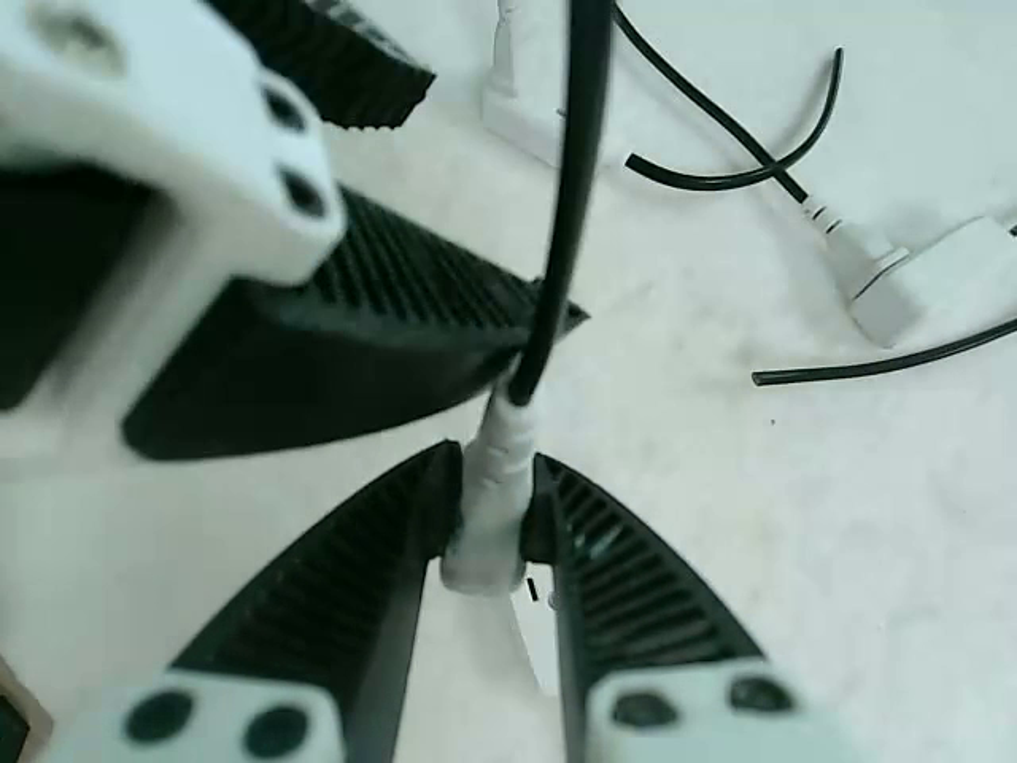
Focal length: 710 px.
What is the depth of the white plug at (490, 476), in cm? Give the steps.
Actual size: about 1.2 cm
Edge pixels: (463, 473), (533, 481)
Apparent size = sqrt((533 - 463)^2 + (481 - 473)^2) = 70 px
Distance = focal length * actual size / apparent size = 710 * 1.2 / 70 = 12.2 cm
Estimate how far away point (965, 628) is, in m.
0.231
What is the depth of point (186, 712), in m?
0.072
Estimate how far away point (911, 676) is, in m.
0.226
